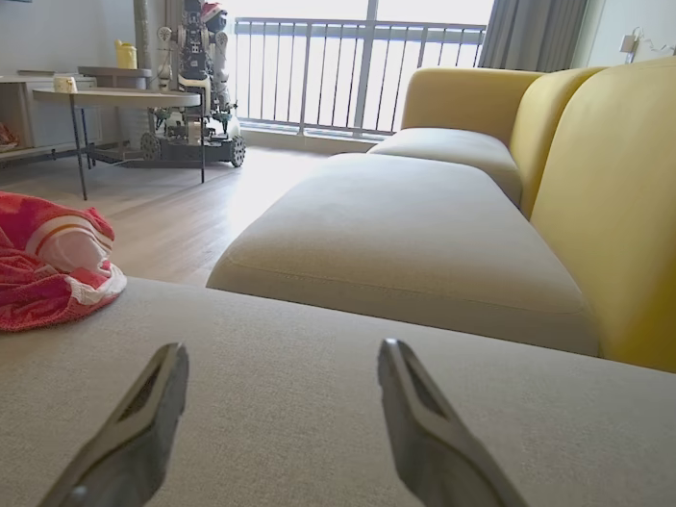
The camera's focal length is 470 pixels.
The side table at (111, 99) sits 2.16 meters from the camera.
Pixel (92, 146) sits 2.92 meters from the camera.
Measured from the camera, pixel (502, 120) is 2.76 meters away.
Between pixel (547, 148) and pixel (474, 202), the one closer to the camera is pixel (474, 202).
The distance from the camera to pixel (320, 182) is 1.17 meters.
